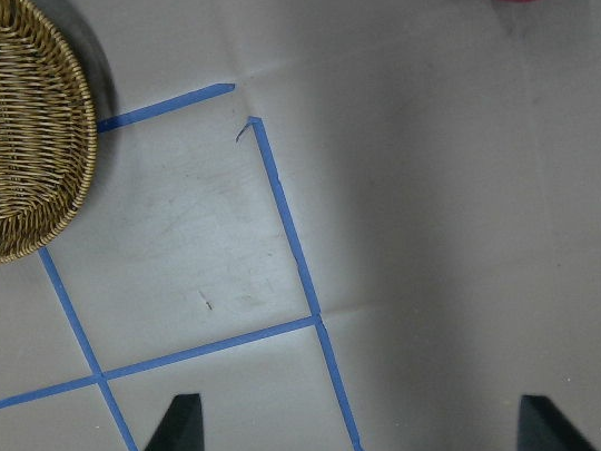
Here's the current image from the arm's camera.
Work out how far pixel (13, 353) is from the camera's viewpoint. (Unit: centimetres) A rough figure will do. Its depth is about 55 cm.
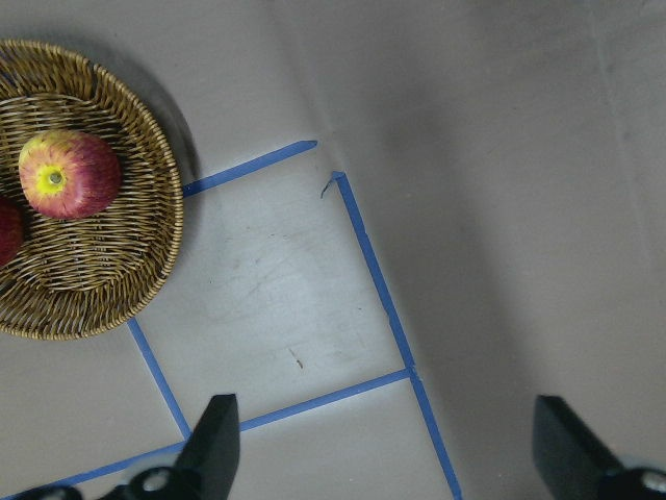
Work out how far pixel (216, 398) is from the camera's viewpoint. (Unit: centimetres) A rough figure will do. Its depth is about 14 cm.
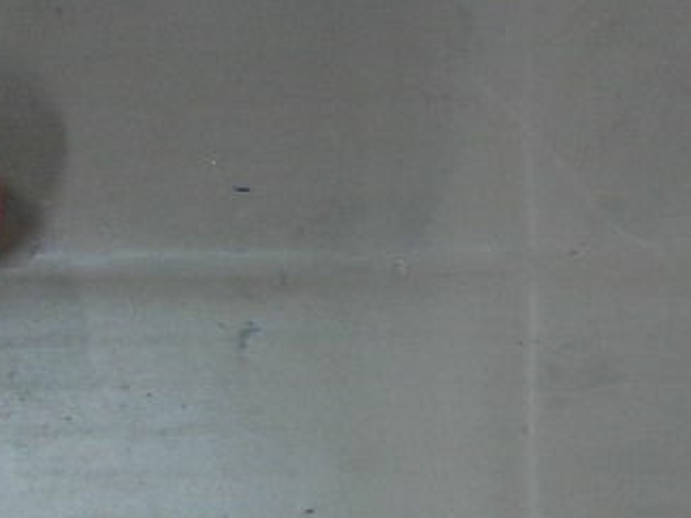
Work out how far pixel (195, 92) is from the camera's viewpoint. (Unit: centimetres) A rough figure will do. Its depth is about 42 cm.
